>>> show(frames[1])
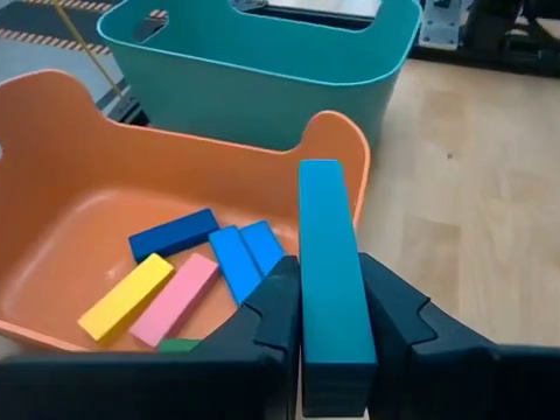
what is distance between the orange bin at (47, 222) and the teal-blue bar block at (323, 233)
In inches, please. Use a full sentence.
Measured point to point, the orange bin at (47, 222) and the teal-blue bar block at (323, 233) are 12.3 inches apart.
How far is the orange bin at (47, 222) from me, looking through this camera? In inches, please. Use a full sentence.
The orange bin at (47, 222) has a depth from the camera of 12.8 inches.
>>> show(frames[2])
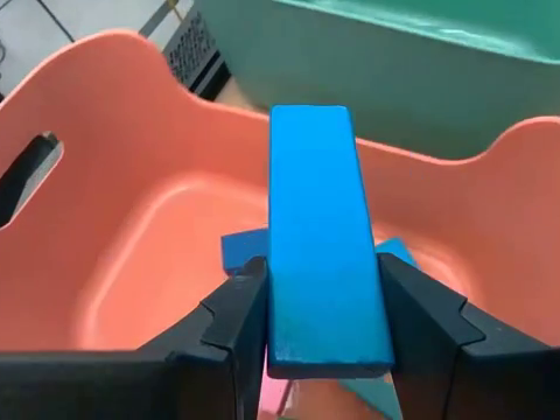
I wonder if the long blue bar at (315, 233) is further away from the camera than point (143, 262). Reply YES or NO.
NO
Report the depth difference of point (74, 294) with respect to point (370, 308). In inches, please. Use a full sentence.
The depth of point (74, 294) minus the depth of point (370, 308) comes out to 6.0 inches.
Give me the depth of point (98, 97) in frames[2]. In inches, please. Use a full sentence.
As far as I can tell, point (98, 97) in frames[2] is 8.3 inches from the camera.
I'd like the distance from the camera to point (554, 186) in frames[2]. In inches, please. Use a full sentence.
Seen from the camera, point (554, 186) in frames[2] lies at a depth of 6.5 inches.
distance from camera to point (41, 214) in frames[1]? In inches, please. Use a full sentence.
The distance from the camera to point (41, 214) in frames[1] is 12.6 inches.
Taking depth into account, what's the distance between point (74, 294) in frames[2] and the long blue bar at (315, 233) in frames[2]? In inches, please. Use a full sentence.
In the real scene, point (74, 294) in frames[2] and the long blue bar at (315, 233) in frames[2] are separated by 8.1 inches, point to point.
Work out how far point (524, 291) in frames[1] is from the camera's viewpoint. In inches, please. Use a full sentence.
From where the picture was taken, point (524, 291) in frames[1] is about 11.3 inches away.
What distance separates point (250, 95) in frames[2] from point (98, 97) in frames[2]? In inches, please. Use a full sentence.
The real-world distance between point (250, 95) in frames[2] and point (98, 97) in frames[2] is approximately 5.3 inches.
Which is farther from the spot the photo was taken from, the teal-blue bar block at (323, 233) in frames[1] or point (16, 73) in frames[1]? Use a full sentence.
Between the teal-blue bar block at (323, 233) in frames[1] and point (16, 73) in frames[1], the more distant from the lens is point (16, 73) in frames[1].
